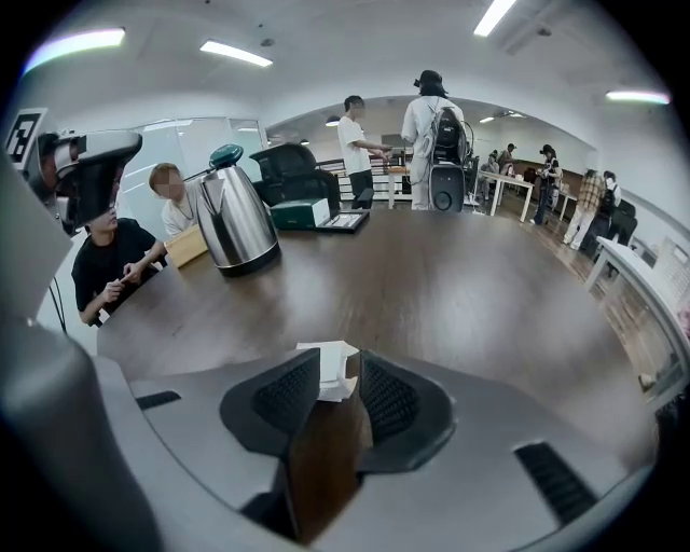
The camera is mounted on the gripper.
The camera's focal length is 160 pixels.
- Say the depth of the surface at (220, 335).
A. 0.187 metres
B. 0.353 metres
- A. 0.187 metres
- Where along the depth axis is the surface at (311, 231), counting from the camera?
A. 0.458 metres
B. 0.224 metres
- A. 0.458 metres
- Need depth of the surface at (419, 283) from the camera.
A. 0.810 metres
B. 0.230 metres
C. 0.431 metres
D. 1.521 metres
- B. 0.230 metres
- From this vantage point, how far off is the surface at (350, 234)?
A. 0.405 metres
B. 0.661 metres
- A. 0.405 metres
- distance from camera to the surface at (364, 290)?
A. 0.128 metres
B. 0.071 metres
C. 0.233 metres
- C. 0.233 metres
